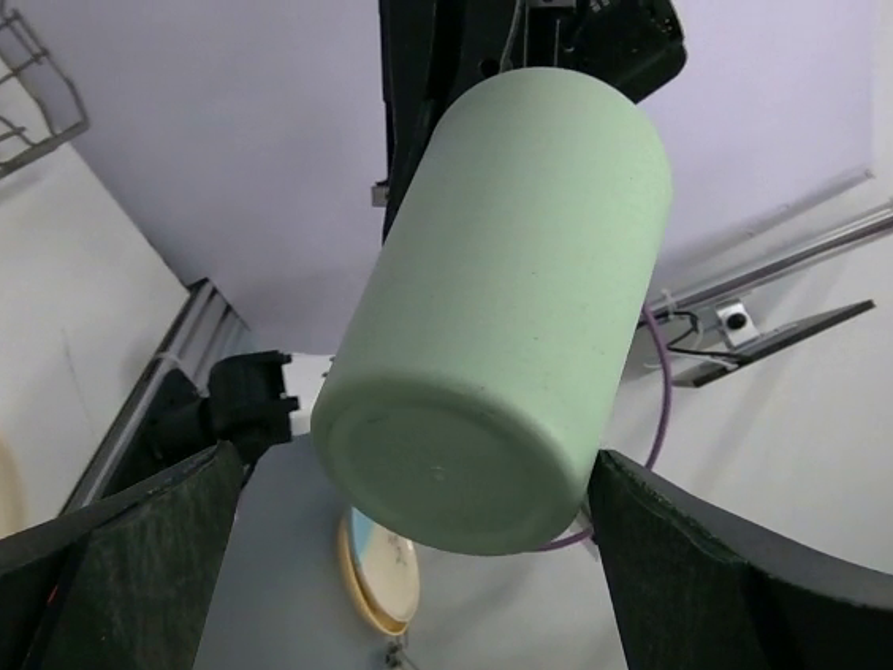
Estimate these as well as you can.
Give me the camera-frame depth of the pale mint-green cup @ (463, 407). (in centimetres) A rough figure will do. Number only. 12
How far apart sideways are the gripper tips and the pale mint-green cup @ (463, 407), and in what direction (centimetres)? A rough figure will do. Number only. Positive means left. -1
